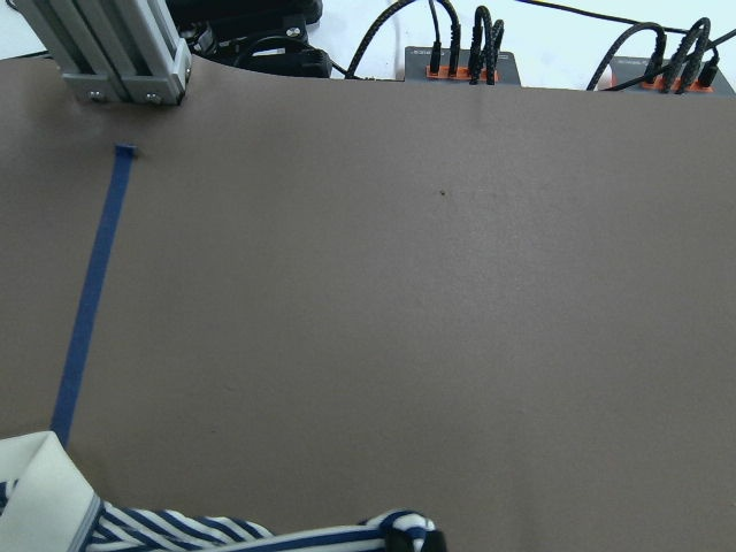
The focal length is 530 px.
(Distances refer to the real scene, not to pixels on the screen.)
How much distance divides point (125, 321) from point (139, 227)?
5.4cm

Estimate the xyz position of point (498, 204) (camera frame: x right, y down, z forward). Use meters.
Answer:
(0.074, -0.040, 0.306)

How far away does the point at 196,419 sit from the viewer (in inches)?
10.20

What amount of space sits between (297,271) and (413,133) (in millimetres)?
112

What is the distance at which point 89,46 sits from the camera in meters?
0.283

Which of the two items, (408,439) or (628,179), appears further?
(628,179)

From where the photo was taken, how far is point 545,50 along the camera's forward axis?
1.456 ft

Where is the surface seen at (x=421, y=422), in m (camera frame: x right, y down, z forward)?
(0.026, 0.073, 0.261)

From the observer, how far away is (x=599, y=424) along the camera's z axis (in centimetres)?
26.3

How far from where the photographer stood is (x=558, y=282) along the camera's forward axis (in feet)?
0.950

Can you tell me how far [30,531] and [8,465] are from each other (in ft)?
0.104

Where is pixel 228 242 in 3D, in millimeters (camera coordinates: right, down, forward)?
(-78, -18, 293)

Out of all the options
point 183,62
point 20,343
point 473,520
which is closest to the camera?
point 473,520

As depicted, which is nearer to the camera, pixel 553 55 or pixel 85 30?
pixel 85 30

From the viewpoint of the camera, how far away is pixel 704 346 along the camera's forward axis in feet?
0.913

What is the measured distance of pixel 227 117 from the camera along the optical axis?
322mm

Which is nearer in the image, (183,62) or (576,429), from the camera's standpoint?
(576,429)

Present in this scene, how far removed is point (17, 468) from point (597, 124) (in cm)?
36.3

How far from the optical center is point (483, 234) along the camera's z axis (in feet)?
0.981

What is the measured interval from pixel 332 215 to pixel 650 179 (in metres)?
0.189

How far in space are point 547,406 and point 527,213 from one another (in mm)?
108

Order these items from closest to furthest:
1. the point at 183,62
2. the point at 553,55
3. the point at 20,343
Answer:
the point at 20,343 < the point at 183,62 < the point at 553,55

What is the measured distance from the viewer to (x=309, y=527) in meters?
0.243
